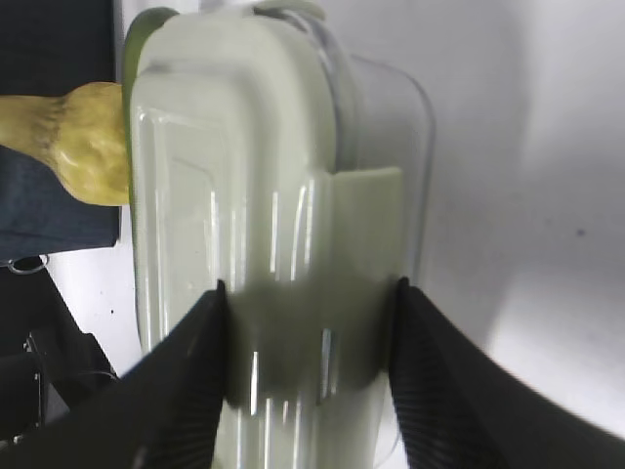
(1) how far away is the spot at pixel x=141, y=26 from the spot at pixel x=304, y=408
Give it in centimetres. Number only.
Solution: 17.5
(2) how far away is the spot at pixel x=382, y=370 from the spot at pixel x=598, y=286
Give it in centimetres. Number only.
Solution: 5.5
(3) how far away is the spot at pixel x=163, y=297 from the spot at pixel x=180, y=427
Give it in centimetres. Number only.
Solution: 8.4
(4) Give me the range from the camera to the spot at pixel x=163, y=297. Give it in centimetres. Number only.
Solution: 15.1
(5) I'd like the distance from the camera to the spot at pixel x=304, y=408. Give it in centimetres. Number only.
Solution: 10.7
